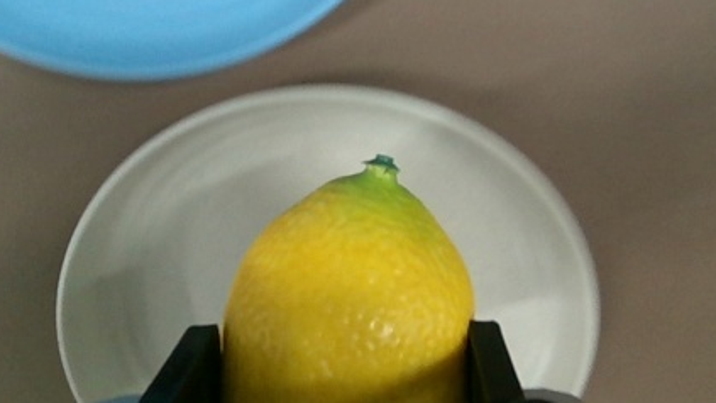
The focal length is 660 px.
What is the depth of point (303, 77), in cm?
23.5
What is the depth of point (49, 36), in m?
0.209
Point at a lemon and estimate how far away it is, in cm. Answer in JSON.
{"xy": [351, 300], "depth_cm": 13.4}
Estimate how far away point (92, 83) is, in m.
0.235
